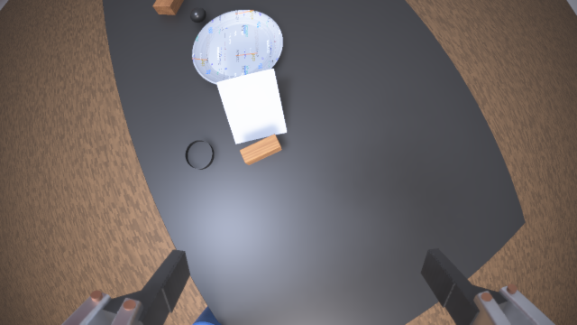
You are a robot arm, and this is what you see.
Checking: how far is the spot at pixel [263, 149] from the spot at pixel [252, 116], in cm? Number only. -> 7
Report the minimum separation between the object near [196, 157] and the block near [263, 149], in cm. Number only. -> 6
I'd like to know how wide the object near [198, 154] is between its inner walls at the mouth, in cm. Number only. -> 6
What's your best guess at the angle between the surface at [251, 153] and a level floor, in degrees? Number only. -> 1
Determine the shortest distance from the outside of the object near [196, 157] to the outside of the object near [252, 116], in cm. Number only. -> 5
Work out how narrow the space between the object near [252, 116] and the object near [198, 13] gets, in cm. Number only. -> 22
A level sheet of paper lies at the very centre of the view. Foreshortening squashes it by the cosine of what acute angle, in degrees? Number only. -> 7
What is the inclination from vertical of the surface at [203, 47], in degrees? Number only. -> 62
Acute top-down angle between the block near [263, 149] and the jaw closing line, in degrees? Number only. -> 26
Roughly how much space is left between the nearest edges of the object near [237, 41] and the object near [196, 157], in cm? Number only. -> 12
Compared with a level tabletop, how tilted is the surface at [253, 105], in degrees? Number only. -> 43
